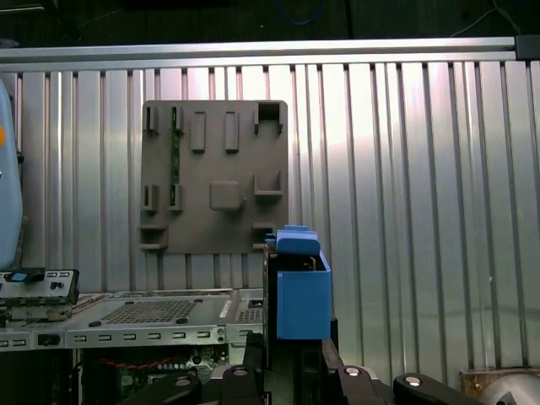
**Pixel <228, 92> farther than pixel <209, 391> by in millimetres? Leave out the unit.**
380

**what depth is pixel <114, 256> at
(in millimetres) Leave out the unit.**
467

**Please report the distance between the lens and pixel <302, 153>. (in millimetres) Leave out the unit.**
483

**What is the depth value of pixel <322, 141> in millimetres? Leave out the unit.**
488

**Estimate the distance from the camera to pixel <407, 342>. (in millimetres) Leave out the unit.**
474

